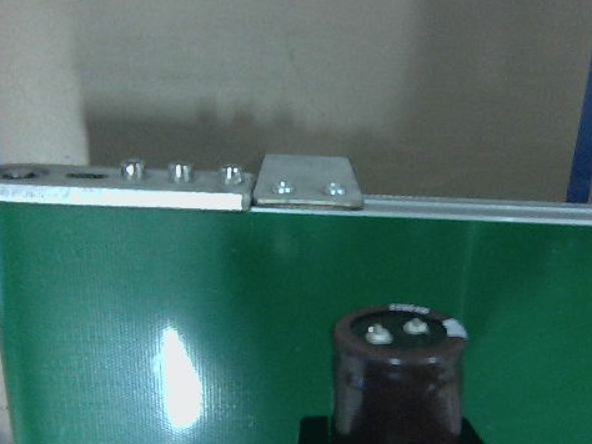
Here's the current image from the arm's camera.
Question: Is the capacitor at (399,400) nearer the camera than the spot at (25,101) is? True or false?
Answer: true

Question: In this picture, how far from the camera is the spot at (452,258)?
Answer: 7.0 inches

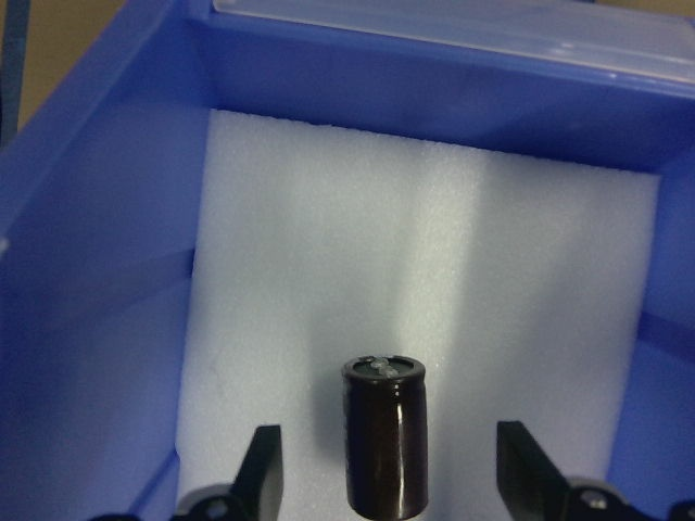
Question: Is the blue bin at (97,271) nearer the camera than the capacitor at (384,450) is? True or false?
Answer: true

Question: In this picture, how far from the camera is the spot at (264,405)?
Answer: 8.5 inches

